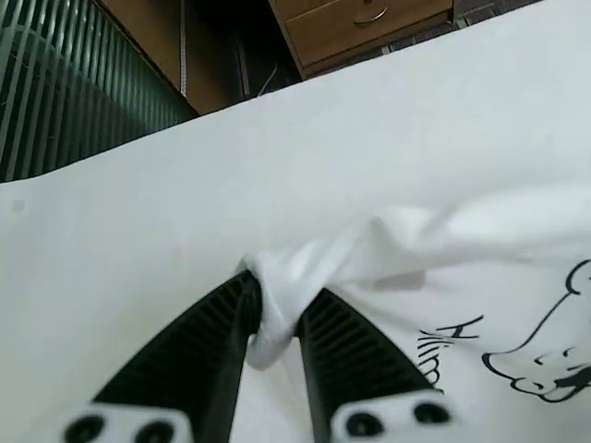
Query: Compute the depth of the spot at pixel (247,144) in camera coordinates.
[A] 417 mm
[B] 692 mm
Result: A
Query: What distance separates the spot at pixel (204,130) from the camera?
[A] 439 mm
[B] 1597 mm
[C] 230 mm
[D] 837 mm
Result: A
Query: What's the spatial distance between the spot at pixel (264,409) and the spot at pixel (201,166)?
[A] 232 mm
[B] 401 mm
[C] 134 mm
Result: A
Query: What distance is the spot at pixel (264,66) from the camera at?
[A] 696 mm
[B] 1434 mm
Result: B
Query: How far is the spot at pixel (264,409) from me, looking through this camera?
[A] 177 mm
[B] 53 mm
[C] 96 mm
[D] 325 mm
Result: D
